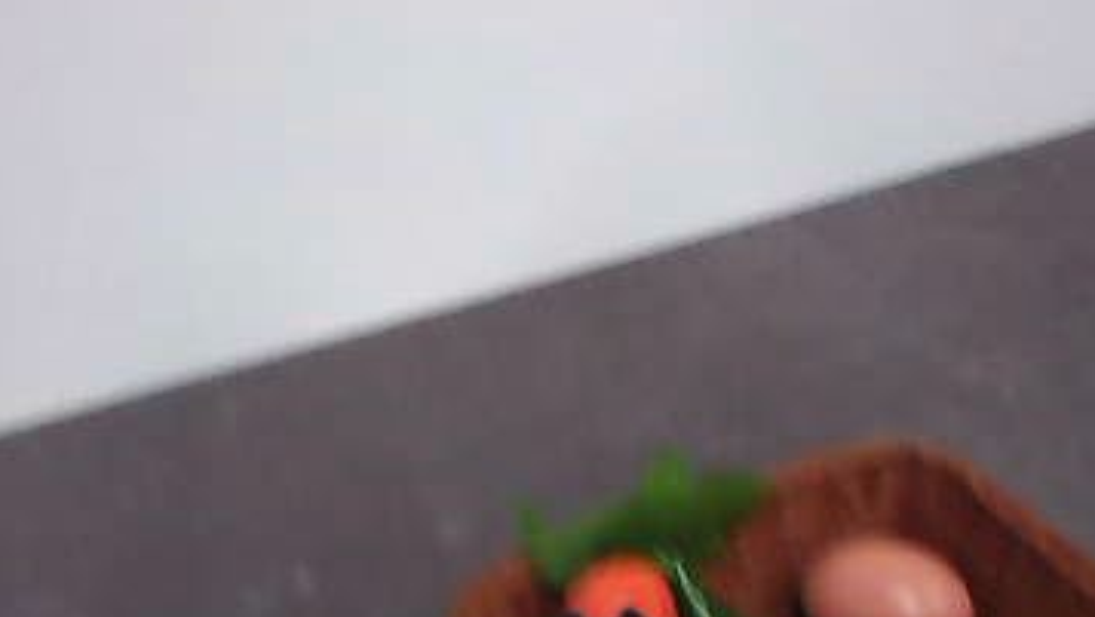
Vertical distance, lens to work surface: 373 mm
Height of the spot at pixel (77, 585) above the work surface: 0 mm
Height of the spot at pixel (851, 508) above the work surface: 50 mm
